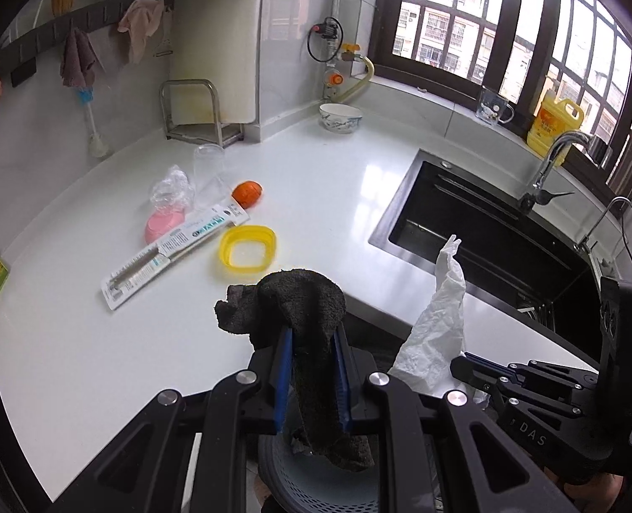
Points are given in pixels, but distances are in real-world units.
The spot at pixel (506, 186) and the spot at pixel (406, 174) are 35.0 cm apart.
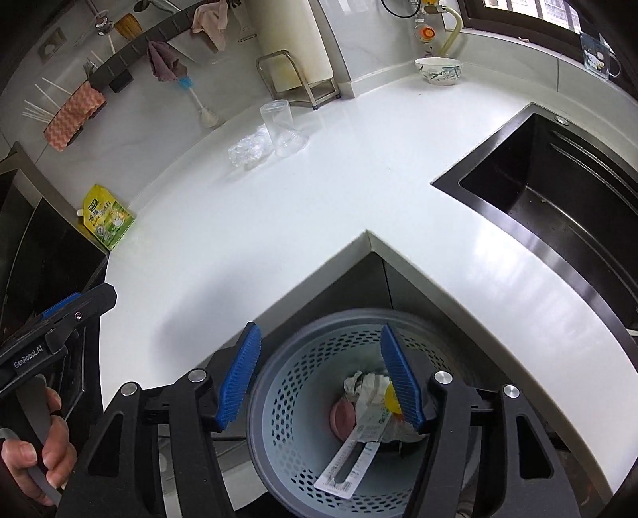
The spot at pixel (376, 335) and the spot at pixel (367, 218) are 14.5 cm apart.
